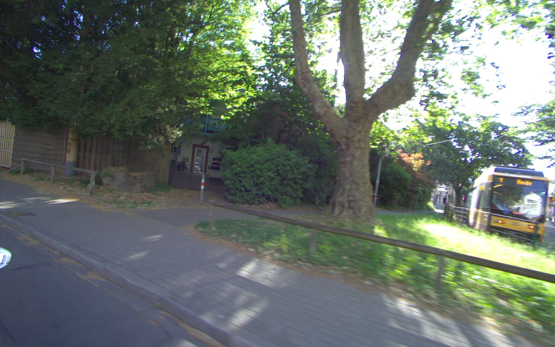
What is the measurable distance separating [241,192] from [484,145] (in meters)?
33.7

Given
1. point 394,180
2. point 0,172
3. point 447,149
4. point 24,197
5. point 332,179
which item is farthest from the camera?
point 447,149

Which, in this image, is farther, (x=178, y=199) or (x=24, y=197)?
(x=178, y=199)

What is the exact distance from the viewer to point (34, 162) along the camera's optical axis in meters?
10.8

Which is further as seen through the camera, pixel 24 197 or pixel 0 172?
pixel 0 172

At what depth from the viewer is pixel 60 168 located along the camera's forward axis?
1122 cm

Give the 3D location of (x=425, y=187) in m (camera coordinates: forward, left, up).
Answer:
(28.35, -14.60, -0.62)

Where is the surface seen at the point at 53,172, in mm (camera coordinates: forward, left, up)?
(9540, 7538, 285)

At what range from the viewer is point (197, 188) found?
505 inches

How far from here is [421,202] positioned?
2812 cm

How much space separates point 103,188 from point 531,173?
17228 millimetres

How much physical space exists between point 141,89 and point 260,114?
667 centimetres

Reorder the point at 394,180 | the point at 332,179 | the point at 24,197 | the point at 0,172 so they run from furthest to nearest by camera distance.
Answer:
the point at 394,180, the point at 332,179, the point at 0,172, the point at 24,197

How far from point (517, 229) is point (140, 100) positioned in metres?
13.1

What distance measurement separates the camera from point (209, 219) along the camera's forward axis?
676 cm

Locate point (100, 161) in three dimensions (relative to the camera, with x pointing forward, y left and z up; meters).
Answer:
(11.45, 7.16, 0.76)

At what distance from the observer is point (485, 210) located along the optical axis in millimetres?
12978

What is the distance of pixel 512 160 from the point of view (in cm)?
3390

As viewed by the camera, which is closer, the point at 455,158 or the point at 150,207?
the point at 150,207

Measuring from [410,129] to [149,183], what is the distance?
1071 centimetres

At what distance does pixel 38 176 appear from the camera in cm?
1002

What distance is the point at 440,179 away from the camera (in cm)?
3013

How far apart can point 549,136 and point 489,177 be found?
29.8 feet
